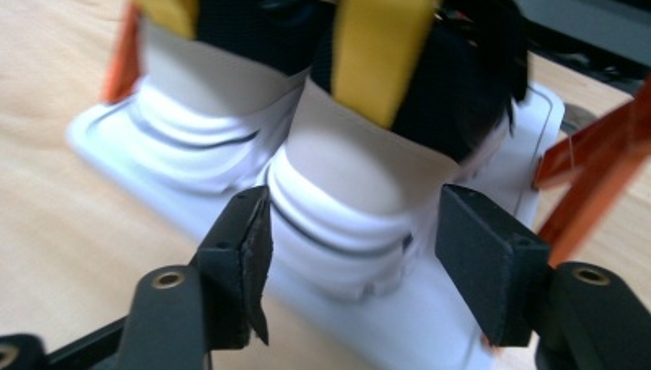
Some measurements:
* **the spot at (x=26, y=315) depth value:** 0.14 meters.
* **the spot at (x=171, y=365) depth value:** 0.05 meters.
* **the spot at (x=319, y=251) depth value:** 0.15 meters.
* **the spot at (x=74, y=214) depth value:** 0.17 meters.
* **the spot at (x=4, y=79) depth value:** 0.22 meters.
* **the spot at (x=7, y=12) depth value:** 0.27 meters.
